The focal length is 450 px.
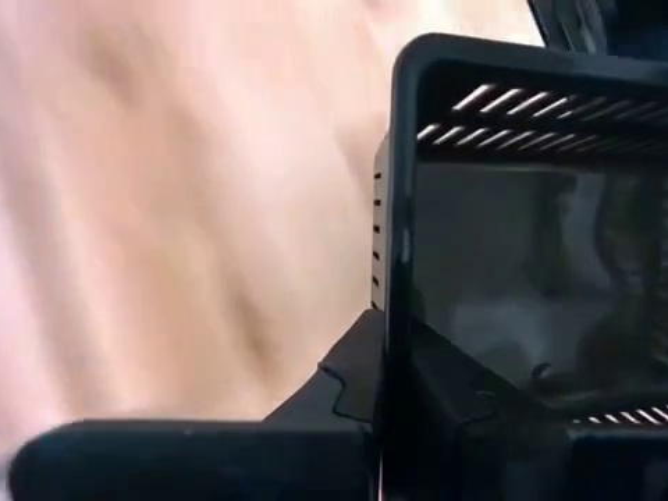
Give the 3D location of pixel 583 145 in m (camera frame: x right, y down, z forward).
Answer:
(0.089, -0.038, 0.156)

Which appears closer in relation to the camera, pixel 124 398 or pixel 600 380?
pixel 600 380

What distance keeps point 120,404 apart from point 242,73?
0.716 ft

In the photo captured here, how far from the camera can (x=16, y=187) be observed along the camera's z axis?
293 mm

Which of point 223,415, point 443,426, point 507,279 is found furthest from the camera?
point 223,415

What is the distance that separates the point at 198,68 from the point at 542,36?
8.68 inches

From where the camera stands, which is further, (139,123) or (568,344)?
(139,123)

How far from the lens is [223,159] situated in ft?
0.937

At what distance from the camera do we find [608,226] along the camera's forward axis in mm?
184

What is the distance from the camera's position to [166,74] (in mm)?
292

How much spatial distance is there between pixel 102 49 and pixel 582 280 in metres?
0.313

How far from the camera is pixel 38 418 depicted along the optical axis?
27.9 centimetres

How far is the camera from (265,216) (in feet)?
0.922

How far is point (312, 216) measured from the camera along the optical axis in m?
0.279

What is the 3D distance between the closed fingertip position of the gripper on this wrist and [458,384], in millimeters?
43

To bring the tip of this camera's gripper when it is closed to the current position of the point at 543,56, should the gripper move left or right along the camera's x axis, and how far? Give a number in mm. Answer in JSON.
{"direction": "right", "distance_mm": 31}

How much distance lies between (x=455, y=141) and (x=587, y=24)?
0.658 ft

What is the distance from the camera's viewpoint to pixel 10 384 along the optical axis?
0.282 metres

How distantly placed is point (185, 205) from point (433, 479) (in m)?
0.250

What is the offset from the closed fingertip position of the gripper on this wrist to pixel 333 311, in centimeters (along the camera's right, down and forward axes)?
(-1.5, 1.7, 16.5)

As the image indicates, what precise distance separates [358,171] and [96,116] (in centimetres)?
17.1

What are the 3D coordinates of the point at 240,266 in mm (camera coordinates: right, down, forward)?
(-57, 10, 279)

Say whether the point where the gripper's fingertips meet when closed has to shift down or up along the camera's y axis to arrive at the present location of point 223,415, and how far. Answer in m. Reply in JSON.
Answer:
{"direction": "down", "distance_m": 0.079}

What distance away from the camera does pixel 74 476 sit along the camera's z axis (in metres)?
0.034

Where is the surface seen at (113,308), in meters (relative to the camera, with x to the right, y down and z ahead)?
(-0.136, 0.036, 0.282)

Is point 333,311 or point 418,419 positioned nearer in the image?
point 418,419

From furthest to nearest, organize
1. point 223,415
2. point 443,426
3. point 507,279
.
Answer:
point 223,415, point 507,279, point 443,426
